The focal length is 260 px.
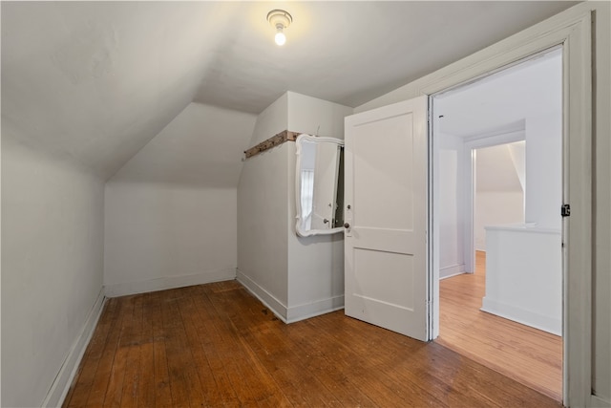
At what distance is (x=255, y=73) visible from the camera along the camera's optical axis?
219 centimetres

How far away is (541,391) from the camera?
1599mm

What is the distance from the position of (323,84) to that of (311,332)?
228 cm

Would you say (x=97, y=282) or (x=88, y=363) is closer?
(x=88, y=363)

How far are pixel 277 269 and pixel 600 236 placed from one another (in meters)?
2.40

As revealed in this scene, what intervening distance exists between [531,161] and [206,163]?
417 cm

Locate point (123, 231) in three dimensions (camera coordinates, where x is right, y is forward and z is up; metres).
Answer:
(-2.34, 3.32, -0.36)

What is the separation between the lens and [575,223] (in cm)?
146

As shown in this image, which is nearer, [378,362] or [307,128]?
[378,362]

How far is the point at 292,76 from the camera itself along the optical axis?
7.43ft

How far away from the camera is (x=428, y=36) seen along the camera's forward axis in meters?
1.71

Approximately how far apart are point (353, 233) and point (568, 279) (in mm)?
1518

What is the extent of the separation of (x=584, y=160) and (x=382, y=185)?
49.9 inches

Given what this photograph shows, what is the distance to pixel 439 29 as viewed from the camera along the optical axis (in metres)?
1.64

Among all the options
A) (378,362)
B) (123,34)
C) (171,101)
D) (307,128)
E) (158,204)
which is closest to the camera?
(123,34)

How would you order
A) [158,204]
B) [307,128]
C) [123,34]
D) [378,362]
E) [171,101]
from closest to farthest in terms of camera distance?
[123,34] < [378,362] < [171,101] < [307,128] < [158,204]

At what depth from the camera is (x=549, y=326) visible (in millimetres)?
2359

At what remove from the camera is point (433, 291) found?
7.29 ft

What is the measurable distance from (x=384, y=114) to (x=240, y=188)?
239cm

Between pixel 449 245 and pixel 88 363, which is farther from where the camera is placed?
pixel 449 245

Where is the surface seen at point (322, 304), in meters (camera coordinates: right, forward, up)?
(0.18, 2.75, -1.07)

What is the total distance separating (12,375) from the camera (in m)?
1.06

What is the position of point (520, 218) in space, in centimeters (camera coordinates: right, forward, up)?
(481, 578, -32)
